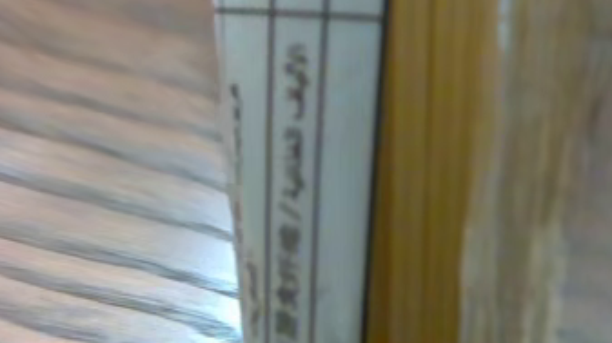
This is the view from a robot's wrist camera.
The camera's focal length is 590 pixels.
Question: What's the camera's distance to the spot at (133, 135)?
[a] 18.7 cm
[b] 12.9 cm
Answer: [b]

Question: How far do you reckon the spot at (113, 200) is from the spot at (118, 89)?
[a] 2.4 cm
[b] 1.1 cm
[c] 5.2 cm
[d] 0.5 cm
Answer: [a]

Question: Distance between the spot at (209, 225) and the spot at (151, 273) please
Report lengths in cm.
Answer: 1.8 cm

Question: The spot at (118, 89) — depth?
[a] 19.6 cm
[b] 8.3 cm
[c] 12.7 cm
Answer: [c]

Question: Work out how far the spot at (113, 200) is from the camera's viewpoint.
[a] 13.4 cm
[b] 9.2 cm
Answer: [a]

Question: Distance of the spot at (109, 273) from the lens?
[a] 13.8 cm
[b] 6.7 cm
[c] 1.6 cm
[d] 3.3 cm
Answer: [a]

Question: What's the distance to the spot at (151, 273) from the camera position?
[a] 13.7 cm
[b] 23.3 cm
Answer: [a]

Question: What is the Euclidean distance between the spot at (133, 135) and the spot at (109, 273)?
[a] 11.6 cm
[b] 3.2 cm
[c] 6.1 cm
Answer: [b]

